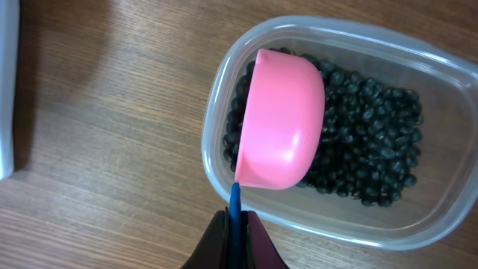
(1) How far off are the gripper fingertips from the bowl at x=438, y=202, in centimeters? Round it. Number only.
Solution: 22
